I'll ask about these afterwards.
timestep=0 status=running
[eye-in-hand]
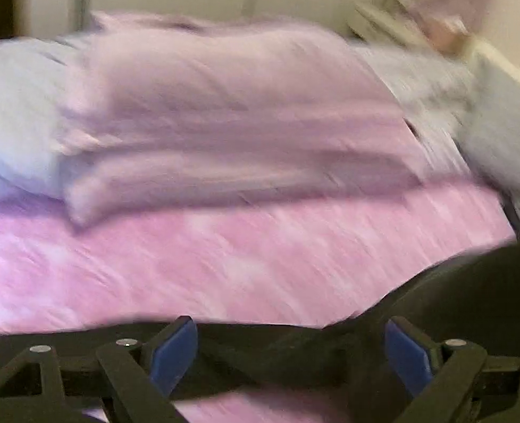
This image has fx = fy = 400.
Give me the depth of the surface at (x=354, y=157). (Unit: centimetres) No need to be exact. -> Roughly 85cm
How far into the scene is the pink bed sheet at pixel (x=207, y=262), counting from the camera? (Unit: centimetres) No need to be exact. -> Roughly 70cm
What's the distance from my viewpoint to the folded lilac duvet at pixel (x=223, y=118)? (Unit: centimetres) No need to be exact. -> Roughly 69cm
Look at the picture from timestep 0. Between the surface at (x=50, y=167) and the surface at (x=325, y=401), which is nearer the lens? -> The surface at (x=325, y=401)
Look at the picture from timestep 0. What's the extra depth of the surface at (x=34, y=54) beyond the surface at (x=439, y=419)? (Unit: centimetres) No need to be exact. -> Roughly 85cm
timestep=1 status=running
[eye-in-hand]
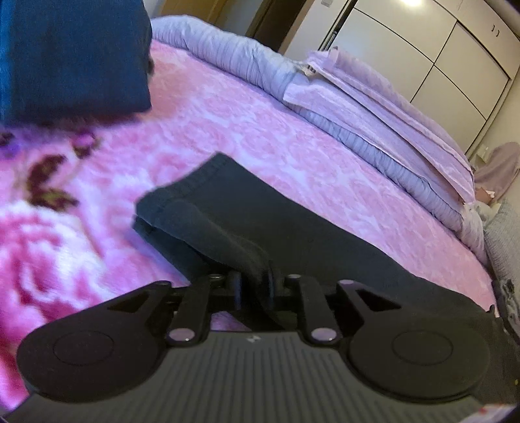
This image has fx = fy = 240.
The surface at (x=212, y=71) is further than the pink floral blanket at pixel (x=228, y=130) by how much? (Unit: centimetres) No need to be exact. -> Roughly 28cm
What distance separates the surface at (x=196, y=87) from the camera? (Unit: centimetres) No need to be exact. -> Roughly 49cm
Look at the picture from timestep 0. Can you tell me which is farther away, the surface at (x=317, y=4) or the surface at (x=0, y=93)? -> The surface at (x=317, y=4)
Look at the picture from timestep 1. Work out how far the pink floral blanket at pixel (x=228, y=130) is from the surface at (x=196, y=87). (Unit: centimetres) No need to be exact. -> Roughly 20cm
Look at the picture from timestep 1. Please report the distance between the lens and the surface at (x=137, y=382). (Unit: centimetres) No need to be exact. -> Roughly 4cm
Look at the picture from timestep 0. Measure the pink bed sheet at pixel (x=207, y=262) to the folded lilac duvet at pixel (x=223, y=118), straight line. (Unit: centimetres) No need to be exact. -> Roughly 25cm
